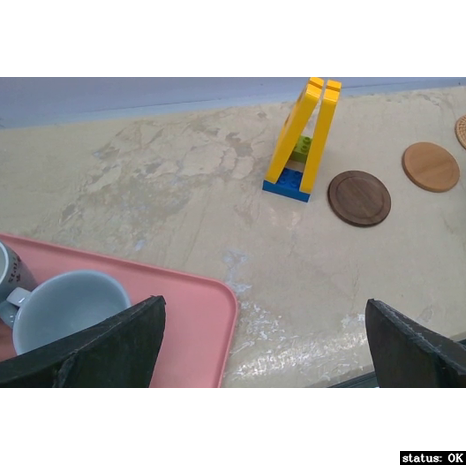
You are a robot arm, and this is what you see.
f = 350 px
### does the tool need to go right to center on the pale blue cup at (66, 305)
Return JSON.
{"value": false}

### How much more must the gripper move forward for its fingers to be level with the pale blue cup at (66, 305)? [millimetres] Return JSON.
{"value_mm": 86}

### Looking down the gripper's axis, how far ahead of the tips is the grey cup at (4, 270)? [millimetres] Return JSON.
{"value_mm": 100}

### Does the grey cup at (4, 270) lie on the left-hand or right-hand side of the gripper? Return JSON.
{"value": "left"}

